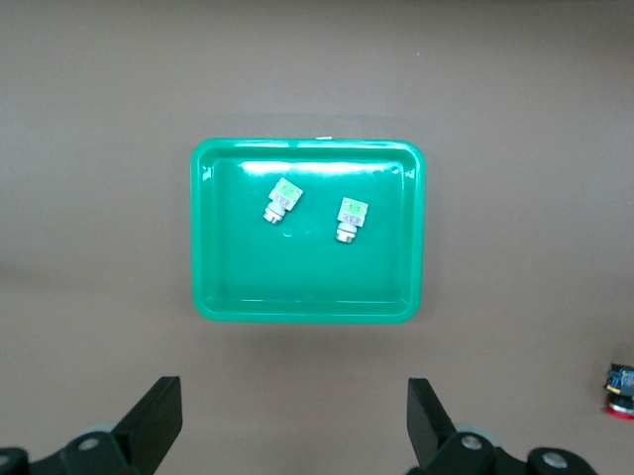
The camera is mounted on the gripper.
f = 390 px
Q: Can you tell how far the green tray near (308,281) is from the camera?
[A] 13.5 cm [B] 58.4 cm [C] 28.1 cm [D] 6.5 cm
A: [B] 58.4 cm
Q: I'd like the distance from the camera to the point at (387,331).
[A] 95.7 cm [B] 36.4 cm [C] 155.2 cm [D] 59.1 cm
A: [D] 59.1 cm
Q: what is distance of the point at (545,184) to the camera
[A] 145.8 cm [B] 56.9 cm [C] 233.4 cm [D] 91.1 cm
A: [B] 56.9 cm
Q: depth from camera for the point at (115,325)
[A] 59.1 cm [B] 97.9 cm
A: [A] 59.1 cm
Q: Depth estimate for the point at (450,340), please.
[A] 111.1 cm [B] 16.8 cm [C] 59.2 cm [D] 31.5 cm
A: [C] 59.2 cm
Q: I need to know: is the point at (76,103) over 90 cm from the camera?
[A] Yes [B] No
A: [B] No
